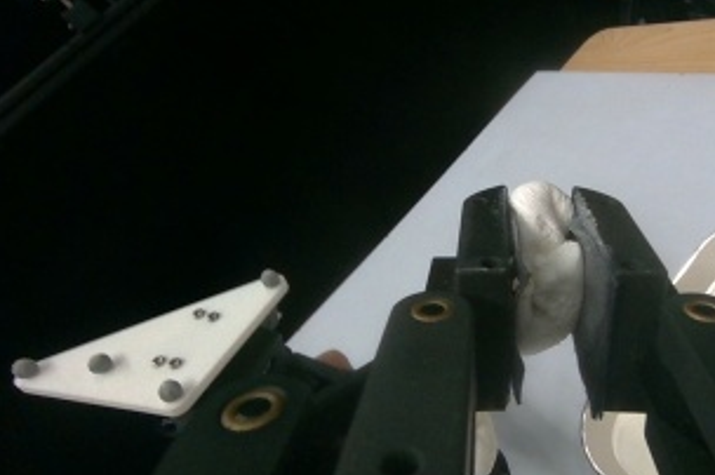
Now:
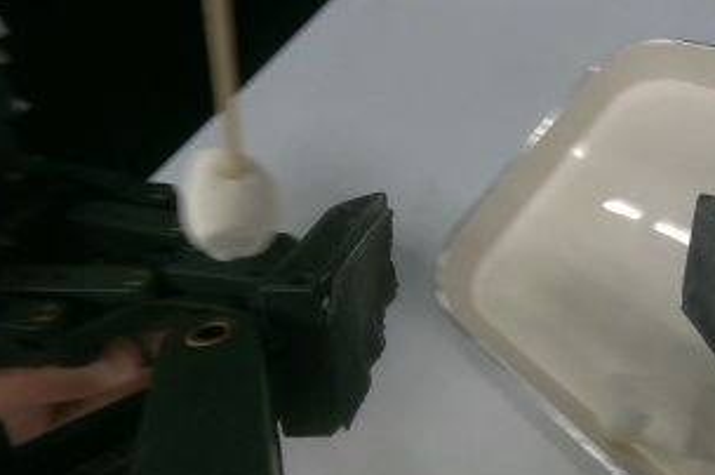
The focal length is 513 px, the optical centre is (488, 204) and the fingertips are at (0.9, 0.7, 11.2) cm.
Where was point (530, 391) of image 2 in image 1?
out of view
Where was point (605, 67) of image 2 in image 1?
[713, 240]
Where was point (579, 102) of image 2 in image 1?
[693, 271]
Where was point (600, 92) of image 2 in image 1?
[711, 260]
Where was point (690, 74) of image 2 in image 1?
out of view
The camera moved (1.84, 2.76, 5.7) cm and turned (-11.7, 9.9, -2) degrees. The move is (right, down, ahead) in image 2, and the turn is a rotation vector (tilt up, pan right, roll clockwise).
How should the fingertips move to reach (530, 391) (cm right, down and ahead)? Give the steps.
In image 1: out of view, so can't triangulate
Depth ≈ 16.6 cm
Right of the camera = (x - centre x) * depth / focal length = (530 - 488) * 16.6 / 513 = 1.4 cm
Down from the camera = (y - centre y) * depth / focal length = (391 - 204) * 16.6 / 513 = 6.1 cm
Offset = (right, down, depth) - fingertips = (1.4, 6.1, 16.6) - (0.9, 0.7, 11.2) = (0.5, 5.4, 5.4) cm
If I closed now, would that point be between the fingertips? no
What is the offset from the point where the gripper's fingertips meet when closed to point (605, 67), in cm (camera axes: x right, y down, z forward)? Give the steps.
In image 1: (713, 240)
Lens distortion: small
With the camera's turn undone = (713, 240) rotated by (11.7, -9.9, 2) degrees = (615, 141)
Disparity in y = 141 - 67 = 74 px
Pixels from centre = 141 - 204 = -63 px
Depth = (focal length * move down - pixels from centre * move ahead) / disparity = (513 * 2.76 - (-63) * 5.7) / 74 = (1415.88 - (-359.1)) / 74 = 1774.98 / 74 = 24.0 cm
Right of the camera = (x - centre x) * depth / focal length = (605 - 488) * 24.0 / 513 = 5.5 cm
Down from the camera = (y - centre y) * depth / focal length = (67 - 204) * 24.0 / 513 = -6.4 cm
Offset = (right, down, depth) - fingertips = (5.5, -6.4, 24.0) - (0.9, 0.7, 11.2) = (4.6, -7.1, 12.8) cm
If I closed now, would that point be between the fingertips? no
